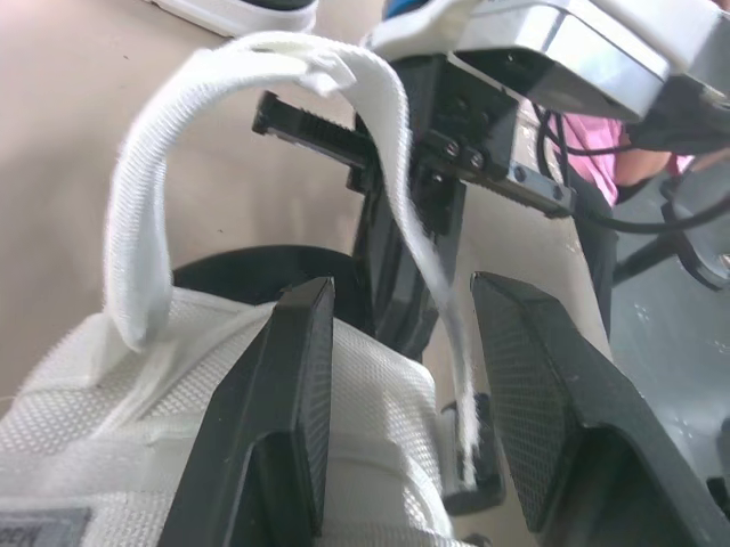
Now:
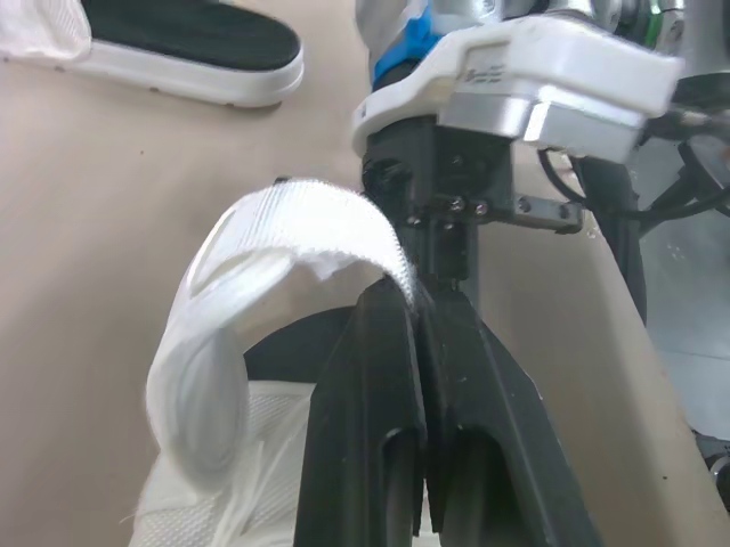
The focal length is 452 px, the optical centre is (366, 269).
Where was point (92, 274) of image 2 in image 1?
[41, 161]
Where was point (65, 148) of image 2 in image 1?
[39, 32]
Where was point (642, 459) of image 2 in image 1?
hidden
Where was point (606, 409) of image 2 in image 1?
hidden
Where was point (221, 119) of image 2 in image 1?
hidden
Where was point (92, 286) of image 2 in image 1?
[37, 173]
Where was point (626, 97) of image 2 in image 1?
[659, 34]
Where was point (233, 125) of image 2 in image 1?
hidden
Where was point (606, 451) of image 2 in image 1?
hidden
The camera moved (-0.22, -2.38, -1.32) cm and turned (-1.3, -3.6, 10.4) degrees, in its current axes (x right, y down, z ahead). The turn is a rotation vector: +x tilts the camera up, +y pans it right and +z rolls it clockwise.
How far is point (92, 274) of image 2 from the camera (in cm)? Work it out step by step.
Same point in image 1: (41, 161)
Lens distortion: small
Corrected for the turn = (41, 161) rotated by (1.3, 3.6, -10.4) degrees = (67, 211)
Disparity in y = 211 - 274 = -63 px
Pixels from centre = 211 - 269 = -58 px
Depth = (focal length * move down - pixels from centre * move ahead) / disparity = (452 * (-2.38) - (-58) * (-1.32)) / (-63) = (-1075.76 - 76.56) / (-63) = -1152.32 / (-63) = 18.3 cm
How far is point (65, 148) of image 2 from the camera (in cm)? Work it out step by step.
Same point in image 1: (39, 32)
Lens distortion: small
Corrected for the turn = (39, 32) rotated by (1.3, 3.6, -10.4) degrees = (41, 88)
Disparity in y = 88 - 148 = -60 px
Pixels from centre = 88 - 269 = -181 px
Depth = (focal length * move down - pixels from centre * move ahead) / disparity = (452 * (-2.38) - (-181) * (-1.32)) / (-60) = (-1075.76 - 238.92) / (-60) = -1314.68 / (-60) = 21.9 cm
